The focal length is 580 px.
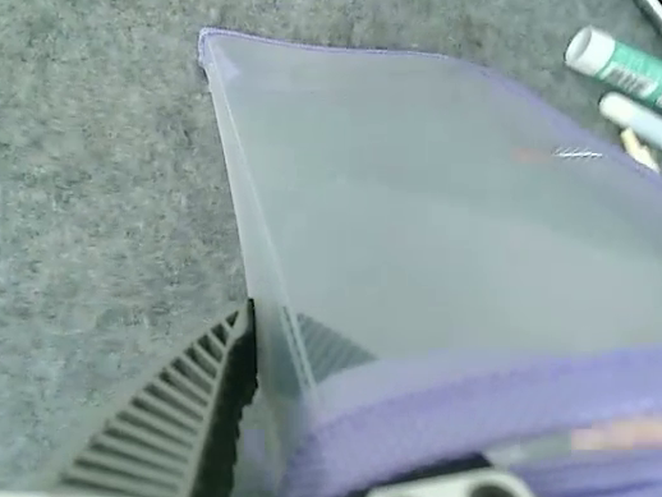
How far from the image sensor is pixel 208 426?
0.093 meters

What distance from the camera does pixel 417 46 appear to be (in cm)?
27.6

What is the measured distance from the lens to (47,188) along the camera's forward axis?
0.232m

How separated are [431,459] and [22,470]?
0.201 meters

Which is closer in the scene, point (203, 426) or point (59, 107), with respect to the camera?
point (203, 426)

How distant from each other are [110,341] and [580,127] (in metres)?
0.243

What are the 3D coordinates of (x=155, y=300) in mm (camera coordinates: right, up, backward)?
(-74, -22, -240)

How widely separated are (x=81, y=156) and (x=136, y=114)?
0.095 ft

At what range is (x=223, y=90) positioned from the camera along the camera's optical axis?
23.7cm

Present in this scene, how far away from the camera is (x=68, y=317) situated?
231 mm

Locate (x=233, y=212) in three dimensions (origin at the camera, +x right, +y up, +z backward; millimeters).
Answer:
(-43, 16, -251)

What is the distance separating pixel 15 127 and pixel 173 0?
0.283 ft

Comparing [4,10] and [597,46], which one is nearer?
[4,10]

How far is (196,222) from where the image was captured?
24.6 centimetres

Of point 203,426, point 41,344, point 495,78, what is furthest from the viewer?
point 495,78

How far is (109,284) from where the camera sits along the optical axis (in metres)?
0.236

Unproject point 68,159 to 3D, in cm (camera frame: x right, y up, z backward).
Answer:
(-10.9, 3.7, -23.4)

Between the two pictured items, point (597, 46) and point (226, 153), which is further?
point (597, 46)

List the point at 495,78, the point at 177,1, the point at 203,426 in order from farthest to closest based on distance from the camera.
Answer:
the point at 495,78 > the point at 177,1 > the point at 203,426

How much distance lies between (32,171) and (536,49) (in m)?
0.244

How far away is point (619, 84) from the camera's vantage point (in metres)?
0.296

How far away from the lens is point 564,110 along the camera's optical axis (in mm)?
291

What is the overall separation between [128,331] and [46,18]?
0.445 ft
